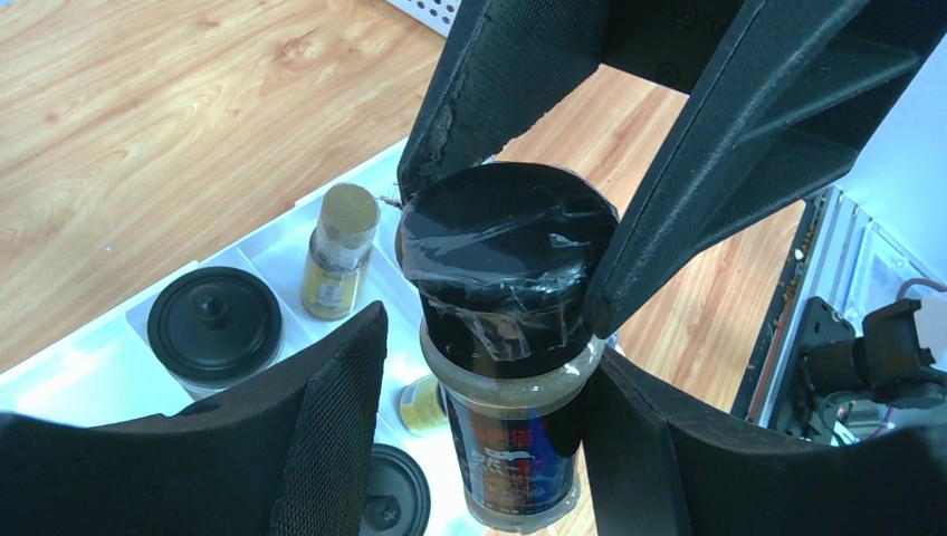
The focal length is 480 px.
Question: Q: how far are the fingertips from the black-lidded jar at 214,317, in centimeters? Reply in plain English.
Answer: Right now, the black-lidded jar at 214,317 is 16.4 centimeters from the gripper tips.

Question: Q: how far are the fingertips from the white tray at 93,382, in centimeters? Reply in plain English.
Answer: Right now, the white tray at 93,382 is 30.3 centimeters from the gripper tips.

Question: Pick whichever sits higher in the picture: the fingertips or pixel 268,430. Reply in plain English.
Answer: In the picture, the fingertips appear higher than pixel 268,430.

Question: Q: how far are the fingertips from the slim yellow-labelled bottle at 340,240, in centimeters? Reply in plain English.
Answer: Right now, the slim yellow-labelled bottle at 340,240 is 13.1 centimeters from the gripper tips.

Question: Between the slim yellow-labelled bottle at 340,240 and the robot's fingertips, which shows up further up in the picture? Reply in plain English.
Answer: In the picture, the slim yellow-labelled bottle at 340,240 appears further up.

